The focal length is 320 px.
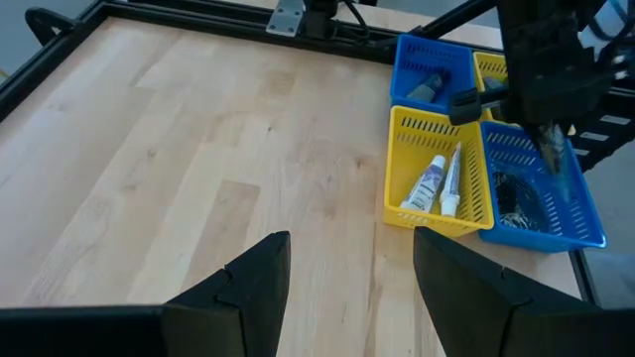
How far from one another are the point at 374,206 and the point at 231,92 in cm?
26.9

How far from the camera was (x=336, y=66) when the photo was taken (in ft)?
1.737

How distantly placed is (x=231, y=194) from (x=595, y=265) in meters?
0.431

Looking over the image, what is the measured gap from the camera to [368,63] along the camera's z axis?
0.542 m

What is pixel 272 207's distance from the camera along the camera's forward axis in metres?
0.374

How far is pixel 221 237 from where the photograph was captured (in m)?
0.349

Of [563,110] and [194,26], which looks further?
[194,26]

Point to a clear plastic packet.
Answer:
[551,149]

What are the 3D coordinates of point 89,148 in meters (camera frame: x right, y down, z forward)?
(-0.288, -0.042, 0.398)

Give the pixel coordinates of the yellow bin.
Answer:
(398, 170)

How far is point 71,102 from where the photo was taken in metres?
0.436

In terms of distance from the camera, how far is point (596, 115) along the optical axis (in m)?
0.547

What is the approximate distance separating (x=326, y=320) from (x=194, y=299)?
0.276 meters

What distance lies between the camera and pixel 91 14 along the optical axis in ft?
1.707

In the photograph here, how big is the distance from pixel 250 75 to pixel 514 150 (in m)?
0.393

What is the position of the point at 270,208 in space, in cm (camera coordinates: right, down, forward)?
(-5.8, 3.1, 37.3)

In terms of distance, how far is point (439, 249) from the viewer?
0.087 m

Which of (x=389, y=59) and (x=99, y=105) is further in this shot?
(x=389, y=59)

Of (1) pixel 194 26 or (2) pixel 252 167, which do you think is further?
(1) pixel 194 26
